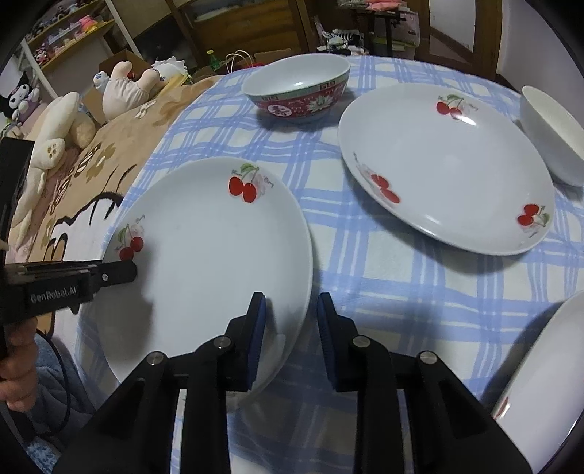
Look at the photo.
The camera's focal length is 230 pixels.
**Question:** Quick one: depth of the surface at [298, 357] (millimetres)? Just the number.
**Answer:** 112

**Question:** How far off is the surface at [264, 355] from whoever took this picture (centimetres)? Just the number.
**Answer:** 10.5

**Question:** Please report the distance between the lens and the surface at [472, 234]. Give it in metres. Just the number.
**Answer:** 0.111

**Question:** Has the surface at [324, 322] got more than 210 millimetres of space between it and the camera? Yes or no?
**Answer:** No.

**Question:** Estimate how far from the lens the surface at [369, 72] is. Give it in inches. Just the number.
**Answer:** 8.8

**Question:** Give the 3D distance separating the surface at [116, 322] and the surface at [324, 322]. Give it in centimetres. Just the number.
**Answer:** 16.6

